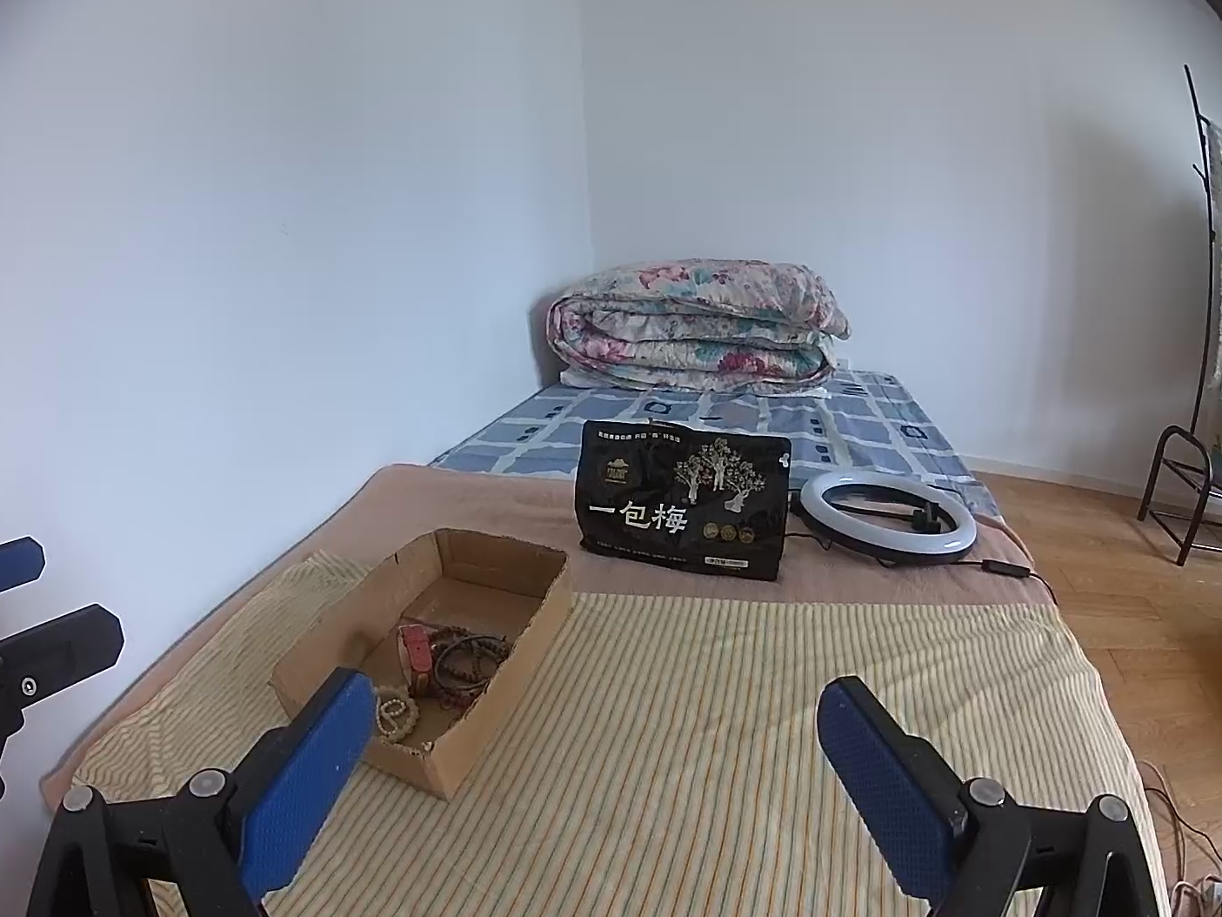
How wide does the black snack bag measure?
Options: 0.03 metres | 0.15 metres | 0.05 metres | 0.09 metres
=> 0.15 metres
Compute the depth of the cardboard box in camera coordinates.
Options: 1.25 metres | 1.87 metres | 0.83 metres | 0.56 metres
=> 0.56 metres
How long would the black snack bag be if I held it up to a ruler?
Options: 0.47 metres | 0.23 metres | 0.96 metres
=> 0.23 metres
